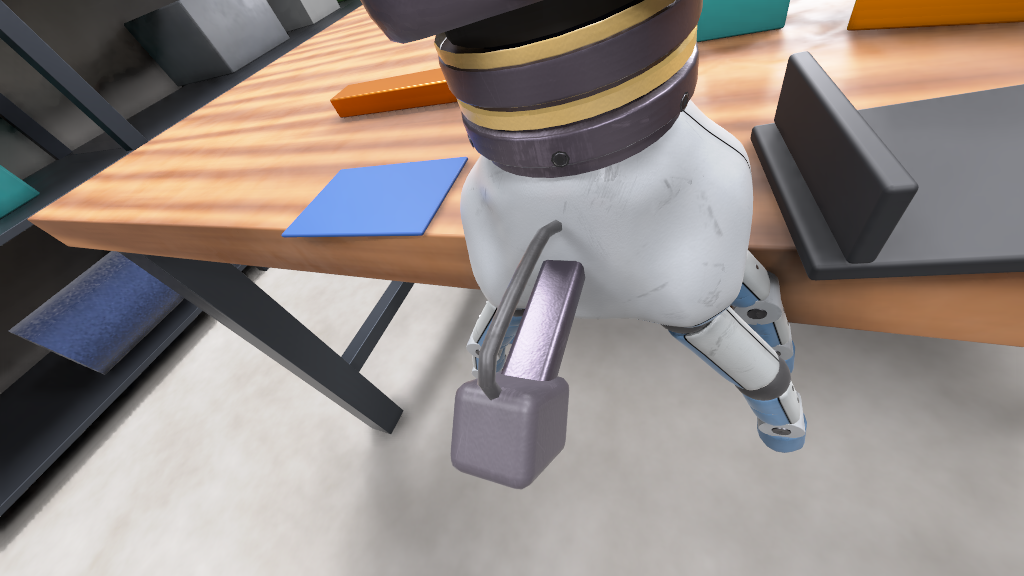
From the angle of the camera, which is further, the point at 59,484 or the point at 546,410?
the point at 59,484

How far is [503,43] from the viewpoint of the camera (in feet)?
0.23

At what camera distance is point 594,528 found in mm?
766

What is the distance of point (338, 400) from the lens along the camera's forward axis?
89.3cm

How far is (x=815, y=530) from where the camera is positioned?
0.68 meters

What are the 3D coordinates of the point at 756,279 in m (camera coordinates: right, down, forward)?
(0.096, -0.003, 0.149)

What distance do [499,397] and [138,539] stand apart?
1548mm

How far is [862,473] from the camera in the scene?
2.322 feet

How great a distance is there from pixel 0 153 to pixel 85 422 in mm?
1122

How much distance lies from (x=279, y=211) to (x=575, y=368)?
83.7 cm

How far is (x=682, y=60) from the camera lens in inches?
3.05

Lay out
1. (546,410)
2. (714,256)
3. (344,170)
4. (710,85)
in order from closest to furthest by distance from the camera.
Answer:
1. (546,410)
2. (714,256)
3. (710,85)
4. (344,170)

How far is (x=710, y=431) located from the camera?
2.698ft

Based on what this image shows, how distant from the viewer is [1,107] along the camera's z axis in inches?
56.14

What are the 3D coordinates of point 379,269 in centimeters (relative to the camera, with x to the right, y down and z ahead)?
(-9.7, -1.3, 27.6)

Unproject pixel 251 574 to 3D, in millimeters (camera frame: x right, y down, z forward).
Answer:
(-613, 674, 891)

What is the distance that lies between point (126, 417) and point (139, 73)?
158.0 centimetres

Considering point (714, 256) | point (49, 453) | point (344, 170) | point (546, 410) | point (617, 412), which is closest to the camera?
point (546, 410)

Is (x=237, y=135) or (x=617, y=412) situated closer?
(x=237, y=135)

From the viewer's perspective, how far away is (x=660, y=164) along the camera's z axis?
89 mm

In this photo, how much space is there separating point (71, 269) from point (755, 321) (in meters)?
2.51

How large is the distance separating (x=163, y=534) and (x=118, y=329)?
2.469 ft

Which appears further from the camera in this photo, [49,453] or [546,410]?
[49,453]
